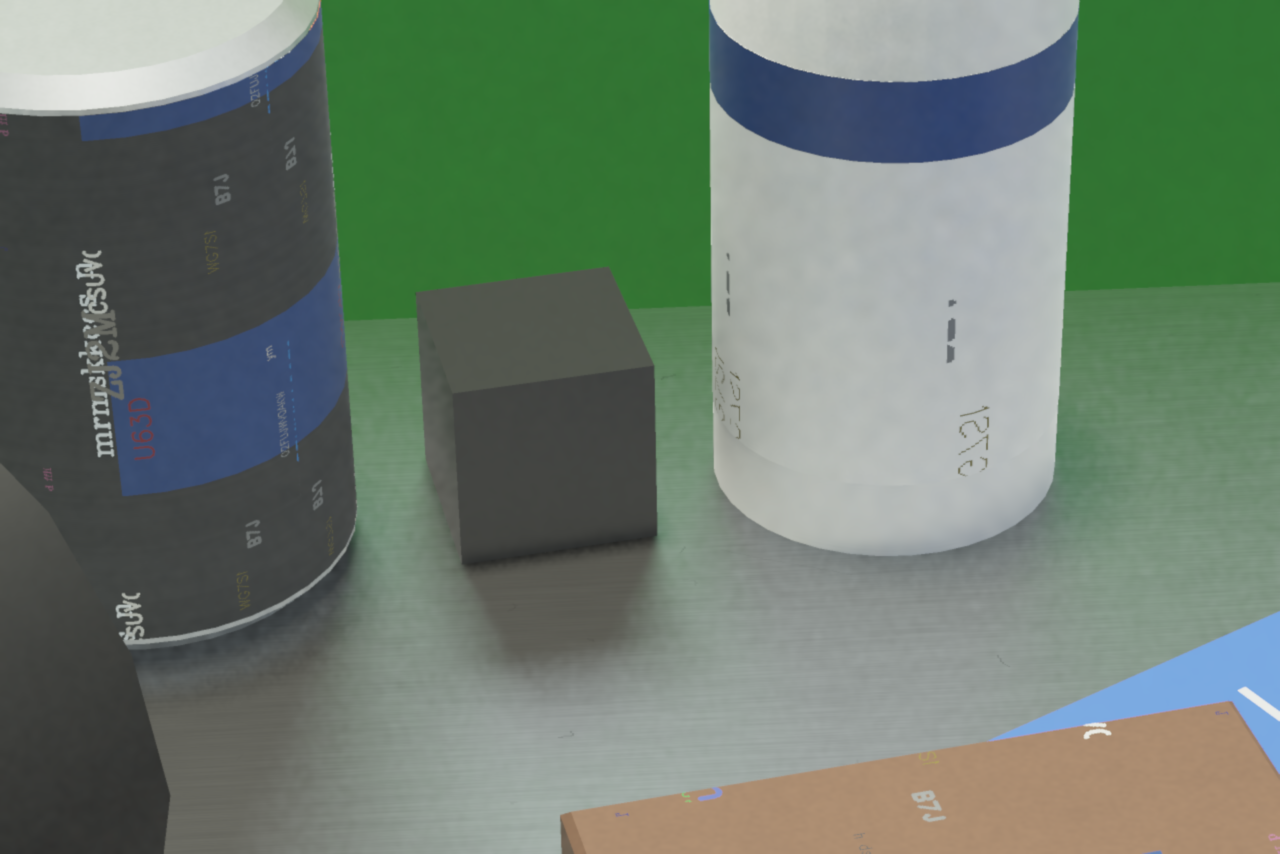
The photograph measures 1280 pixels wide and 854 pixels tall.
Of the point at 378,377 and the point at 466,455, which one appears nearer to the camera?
the point at 466,455

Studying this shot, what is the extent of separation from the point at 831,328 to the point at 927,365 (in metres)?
0.018

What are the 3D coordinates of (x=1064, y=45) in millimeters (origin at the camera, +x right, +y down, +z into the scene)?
(71, -64, 603)

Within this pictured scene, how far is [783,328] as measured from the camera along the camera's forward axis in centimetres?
62.1

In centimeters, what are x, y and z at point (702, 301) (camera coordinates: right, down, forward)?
(1.8, -3.6, 103.5)

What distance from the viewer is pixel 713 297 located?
642 mm

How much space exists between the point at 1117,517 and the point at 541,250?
398mm

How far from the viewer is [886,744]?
593 millimetres

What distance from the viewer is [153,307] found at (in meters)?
0.579

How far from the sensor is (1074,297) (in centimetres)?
71.3

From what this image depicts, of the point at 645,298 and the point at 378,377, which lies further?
the point at 645,298

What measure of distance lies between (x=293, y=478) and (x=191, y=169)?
0.066 meters

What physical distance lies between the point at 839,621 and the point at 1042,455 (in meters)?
0.053

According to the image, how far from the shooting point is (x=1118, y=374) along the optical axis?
68.9cm

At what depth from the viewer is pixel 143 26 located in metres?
0.574

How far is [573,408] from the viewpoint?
2.057ft

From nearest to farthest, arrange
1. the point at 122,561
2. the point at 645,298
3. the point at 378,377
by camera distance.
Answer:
the point at 122,561 → the point at 378,377 → the point at 645,298

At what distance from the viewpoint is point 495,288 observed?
650 millimetres

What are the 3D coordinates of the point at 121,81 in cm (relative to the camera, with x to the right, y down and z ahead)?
(-8.1, -5.4, 56.0)

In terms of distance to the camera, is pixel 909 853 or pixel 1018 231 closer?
pixel 909 853

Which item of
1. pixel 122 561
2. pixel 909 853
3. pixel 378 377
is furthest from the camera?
pixel 378 377

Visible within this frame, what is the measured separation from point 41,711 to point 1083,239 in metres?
0.666

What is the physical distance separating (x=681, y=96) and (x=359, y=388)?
327 mm
